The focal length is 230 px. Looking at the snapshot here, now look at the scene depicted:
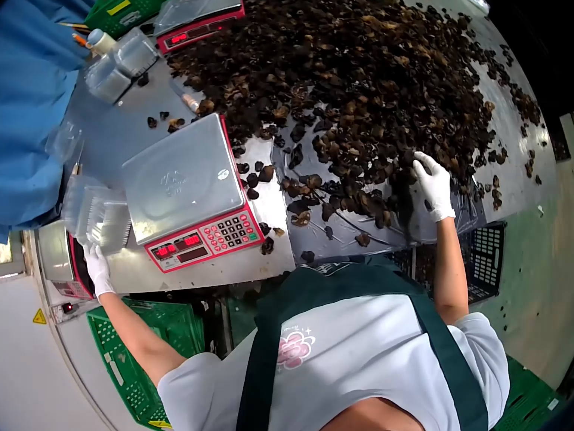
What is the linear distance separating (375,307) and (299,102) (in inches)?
19.28

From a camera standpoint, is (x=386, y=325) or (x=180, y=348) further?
(x=180, y=348)

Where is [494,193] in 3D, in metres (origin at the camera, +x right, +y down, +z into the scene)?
(0.633, -0.071, 0.481)

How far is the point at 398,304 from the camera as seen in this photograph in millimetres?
244

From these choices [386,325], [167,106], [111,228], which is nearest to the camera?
[386,325]

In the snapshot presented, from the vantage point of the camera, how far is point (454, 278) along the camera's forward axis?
33.1 centimetres

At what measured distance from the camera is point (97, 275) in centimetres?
39.8

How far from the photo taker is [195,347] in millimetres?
666

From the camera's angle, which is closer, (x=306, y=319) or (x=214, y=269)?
(x=306, y=319)

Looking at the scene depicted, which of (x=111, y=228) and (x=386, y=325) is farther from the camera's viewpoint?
(x=111, y=228)

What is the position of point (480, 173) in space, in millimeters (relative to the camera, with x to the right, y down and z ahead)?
(573, -128, 491)

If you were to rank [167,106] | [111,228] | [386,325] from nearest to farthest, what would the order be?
1. [386,325]
2. [111,228]
3. [167,106]

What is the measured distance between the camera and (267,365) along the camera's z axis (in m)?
0.209

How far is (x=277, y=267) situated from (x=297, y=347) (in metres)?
0.320

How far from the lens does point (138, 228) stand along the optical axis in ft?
1.527

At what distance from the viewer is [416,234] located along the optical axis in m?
0.516

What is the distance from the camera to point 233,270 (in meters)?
0.549

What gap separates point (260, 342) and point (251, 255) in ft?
1.044

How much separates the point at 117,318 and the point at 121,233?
0.280 m

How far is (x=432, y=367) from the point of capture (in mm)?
159

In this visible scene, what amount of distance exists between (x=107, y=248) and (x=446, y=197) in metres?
0.819

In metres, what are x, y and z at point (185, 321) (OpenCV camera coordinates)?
(-0.338, 0.355, 0.654)

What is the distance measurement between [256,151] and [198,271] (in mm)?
343
